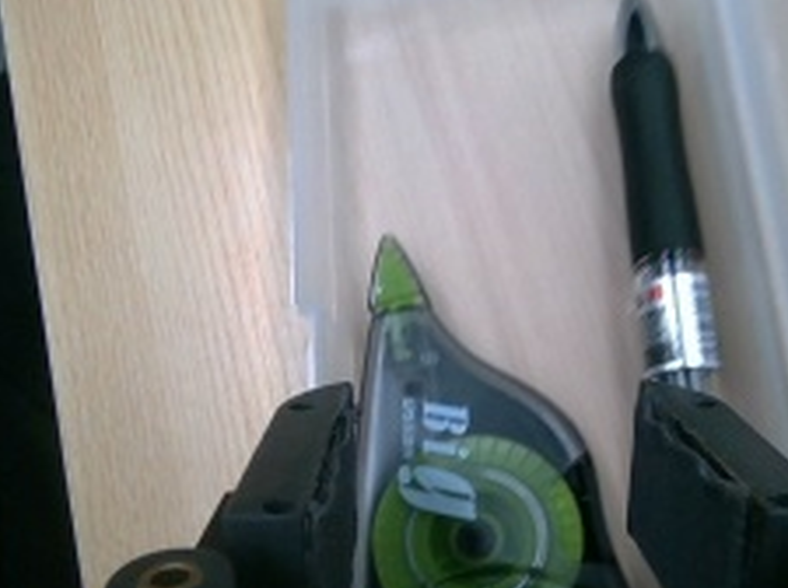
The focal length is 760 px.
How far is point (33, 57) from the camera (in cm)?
16.7
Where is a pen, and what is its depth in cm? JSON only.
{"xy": [670, 281], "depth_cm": 12.5}
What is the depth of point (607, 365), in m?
0.131
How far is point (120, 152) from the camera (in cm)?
15.7
